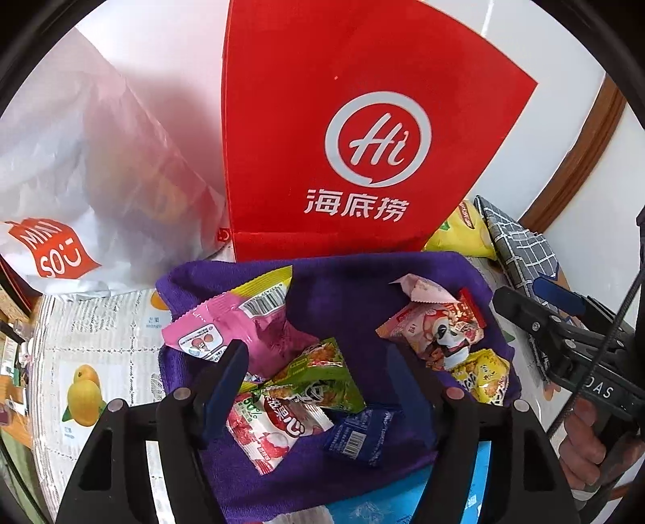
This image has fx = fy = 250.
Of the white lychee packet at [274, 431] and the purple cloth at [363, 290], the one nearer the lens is the white lychee packet.
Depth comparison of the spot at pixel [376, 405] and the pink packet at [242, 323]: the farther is the spot at pixel [376, 405].
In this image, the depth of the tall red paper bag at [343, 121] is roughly 14cm.
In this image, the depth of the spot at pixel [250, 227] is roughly 22cm.
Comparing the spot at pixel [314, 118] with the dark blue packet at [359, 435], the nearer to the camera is the spot at pixel [314, 118].
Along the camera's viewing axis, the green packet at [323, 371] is 16cm out.
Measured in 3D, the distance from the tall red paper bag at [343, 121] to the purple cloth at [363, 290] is 17cm.
